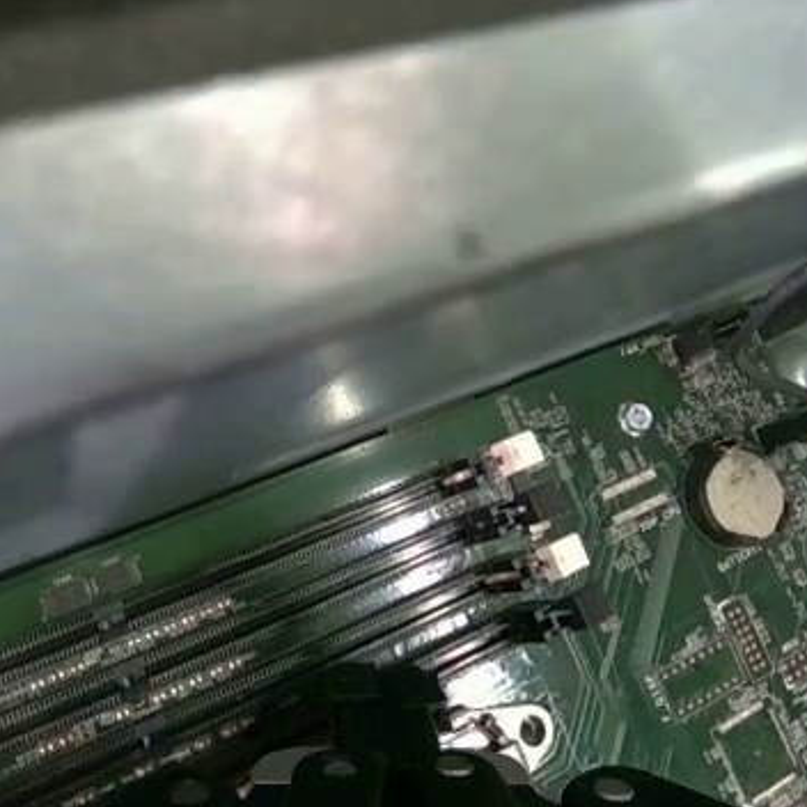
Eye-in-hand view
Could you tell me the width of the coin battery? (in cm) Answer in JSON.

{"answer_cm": 2.3}

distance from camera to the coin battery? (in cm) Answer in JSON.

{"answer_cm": 19.4}

